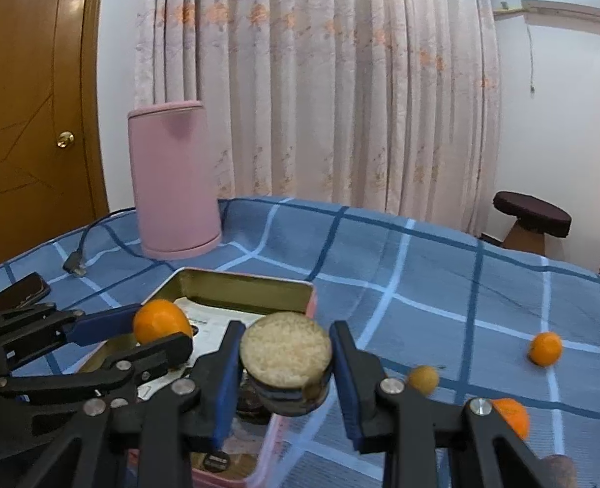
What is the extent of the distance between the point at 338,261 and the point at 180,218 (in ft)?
0.758

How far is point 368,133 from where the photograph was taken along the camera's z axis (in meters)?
1.357

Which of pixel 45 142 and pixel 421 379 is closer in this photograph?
pixel 421 379

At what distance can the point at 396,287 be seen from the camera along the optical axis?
0.352 meters

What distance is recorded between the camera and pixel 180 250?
0.423 m

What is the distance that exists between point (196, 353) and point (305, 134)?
1.148 m

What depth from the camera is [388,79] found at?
128.7cm

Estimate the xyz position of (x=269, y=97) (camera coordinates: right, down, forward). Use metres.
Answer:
(-0.110, -0.551, 1.038)

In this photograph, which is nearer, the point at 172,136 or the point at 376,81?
the point at 172,136

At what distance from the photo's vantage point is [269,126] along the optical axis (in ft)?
3.551

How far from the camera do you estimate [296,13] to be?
984 mm

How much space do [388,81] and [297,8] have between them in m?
0.576

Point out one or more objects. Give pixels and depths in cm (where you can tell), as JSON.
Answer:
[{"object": "orange", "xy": [162, 321], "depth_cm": 15.7}, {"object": "small round fruit", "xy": [423, 378], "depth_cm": 20.8}, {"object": "dark fruit", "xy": [560, 471]}]

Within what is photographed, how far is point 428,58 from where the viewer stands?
1.378 meters

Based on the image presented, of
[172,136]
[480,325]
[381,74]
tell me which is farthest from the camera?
[381,74]

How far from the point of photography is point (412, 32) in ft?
4.106

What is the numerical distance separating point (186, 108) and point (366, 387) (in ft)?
1.332

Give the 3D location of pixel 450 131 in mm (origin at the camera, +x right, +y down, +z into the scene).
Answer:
(1017, -759, 1746)
